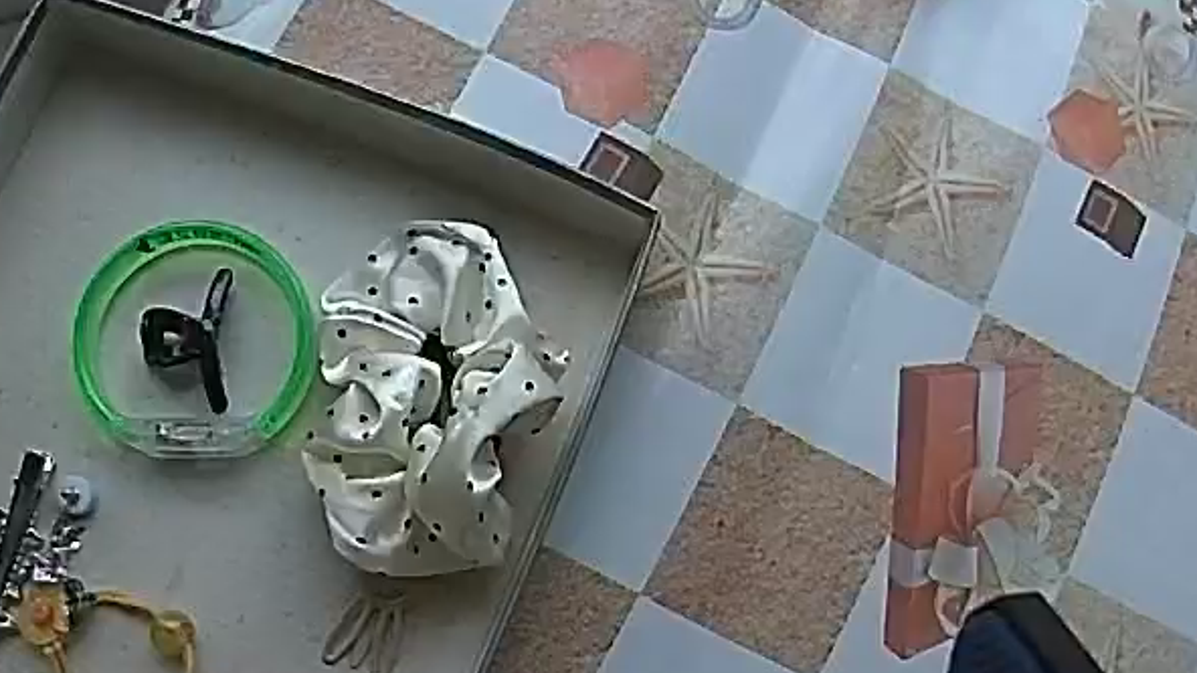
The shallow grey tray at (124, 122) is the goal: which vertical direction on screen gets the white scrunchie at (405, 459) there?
up
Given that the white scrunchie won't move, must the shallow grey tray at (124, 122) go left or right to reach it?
right
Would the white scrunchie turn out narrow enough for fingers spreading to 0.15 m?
yes
